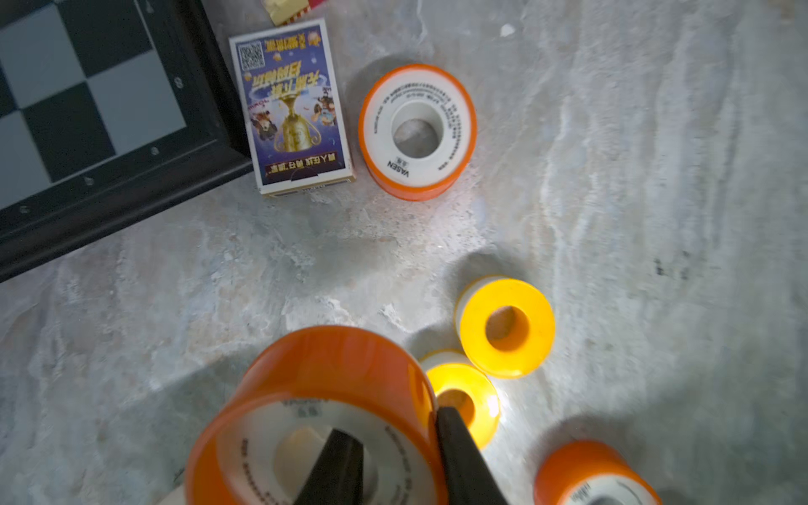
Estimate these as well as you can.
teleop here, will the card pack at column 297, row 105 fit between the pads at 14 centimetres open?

yes

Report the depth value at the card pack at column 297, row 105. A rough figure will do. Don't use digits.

eighteen centimetres

